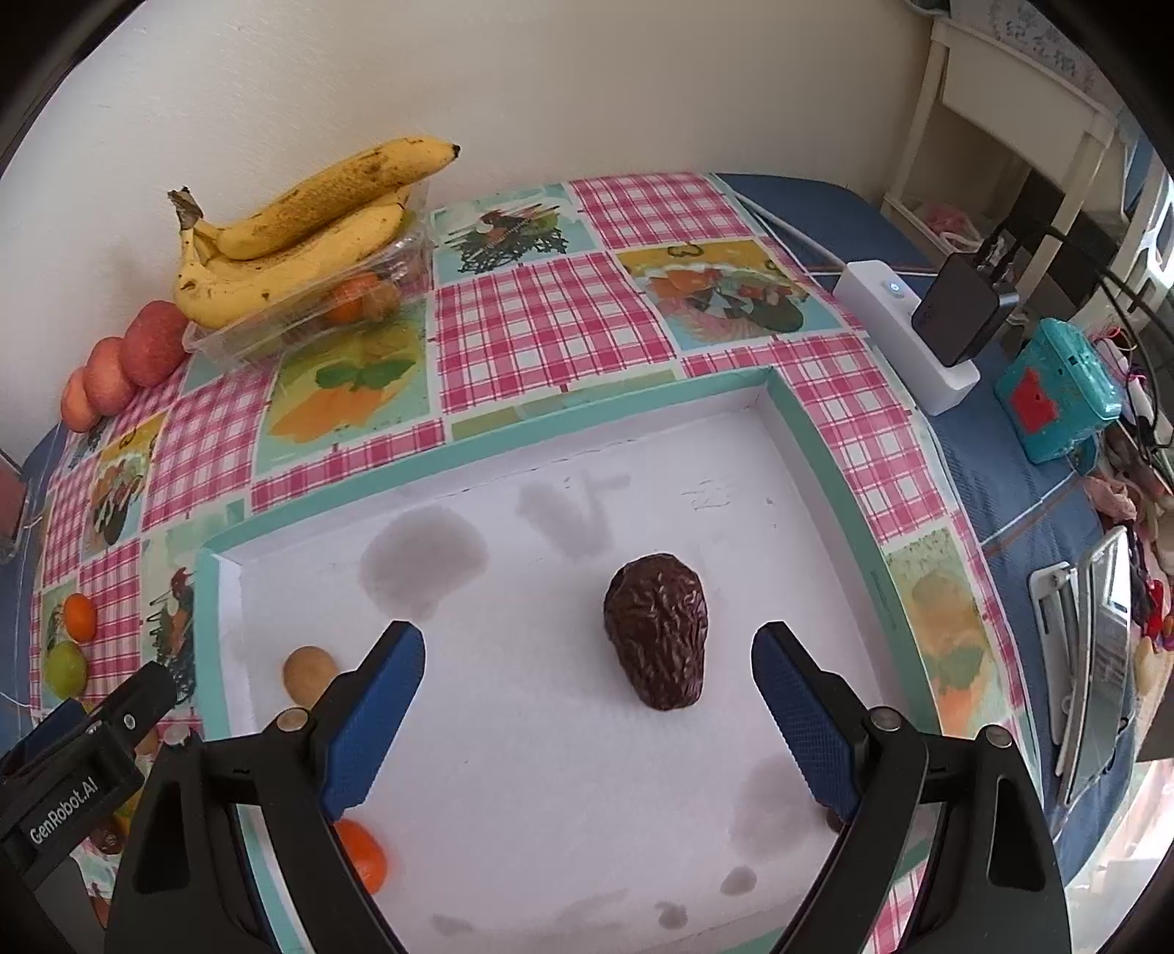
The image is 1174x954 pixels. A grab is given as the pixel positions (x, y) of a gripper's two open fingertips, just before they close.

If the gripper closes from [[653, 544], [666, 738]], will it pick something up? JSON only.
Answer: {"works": true}

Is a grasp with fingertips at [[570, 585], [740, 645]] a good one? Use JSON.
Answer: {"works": true}

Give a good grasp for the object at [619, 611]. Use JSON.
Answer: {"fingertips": [[576, 643], [725, 634]]}

